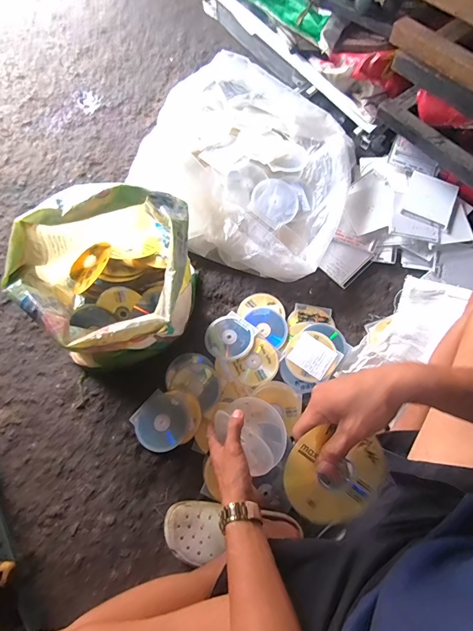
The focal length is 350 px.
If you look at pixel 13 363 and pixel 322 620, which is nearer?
pixel 322 620

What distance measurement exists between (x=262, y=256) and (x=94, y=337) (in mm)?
469

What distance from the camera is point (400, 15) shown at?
804 millimetres

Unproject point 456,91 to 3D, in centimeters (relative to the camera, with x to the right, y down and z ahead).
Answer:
(45.9, -46.8, 73.8)

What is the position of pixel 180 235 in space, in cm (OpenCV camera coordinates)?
(-9.4, -13.4, 59.3)

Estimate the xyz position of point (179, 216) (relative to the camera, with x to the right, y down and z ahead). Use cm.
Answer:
(-9.7, -16.9, 60.5)

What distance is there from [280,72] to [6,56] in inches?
37.51

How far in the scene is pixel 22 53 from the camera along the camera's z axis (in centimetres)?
123.5

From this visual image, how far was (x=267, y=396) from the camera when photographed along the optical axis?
812 mm

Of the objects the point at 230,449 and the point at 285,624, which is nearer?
the point at 285,624

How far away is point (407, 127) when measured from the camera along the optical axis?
874mm

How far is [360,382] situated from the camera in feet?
1.178

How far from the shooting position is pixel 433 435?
1.757 ft

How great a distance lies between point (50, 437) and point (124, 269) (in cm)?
40.0

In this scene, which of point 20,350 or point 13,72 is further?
point 13,72

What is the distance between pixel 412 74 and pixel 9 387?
1.153 meters

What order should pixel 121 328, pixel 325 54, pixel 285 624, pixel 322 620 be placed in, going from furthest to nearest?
pixel 325 54 > pixel 121 328 > pixel 322 620 > pixel 285 624

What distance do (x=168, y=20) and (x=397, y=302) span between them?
4.357ft

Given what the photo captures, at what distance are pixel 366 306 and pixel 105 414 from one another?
0.694m

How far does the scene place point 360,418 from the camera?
1.144 ft

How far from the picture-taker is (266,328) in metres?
0.879

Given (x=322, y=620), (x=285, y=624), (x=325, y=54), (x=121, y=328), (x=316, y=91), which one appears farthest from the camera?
(x=316, y=91)

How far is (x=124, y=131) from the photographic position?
111.7 cm
